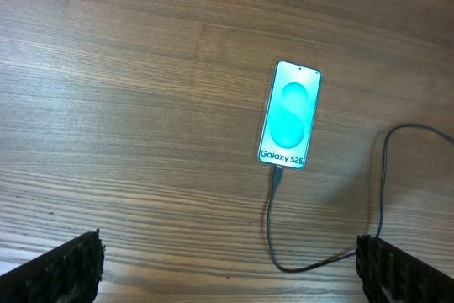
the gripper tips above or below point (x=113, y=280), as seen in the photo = Above.
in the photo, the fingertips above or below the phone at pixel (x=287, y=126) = Below.
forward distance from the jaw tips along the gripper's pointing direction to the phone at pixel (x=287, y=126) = 0.297 metres.
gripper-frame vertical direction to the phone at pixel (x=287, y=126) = Down.
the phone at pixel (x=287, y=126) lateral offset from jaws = 0.076 metres right.
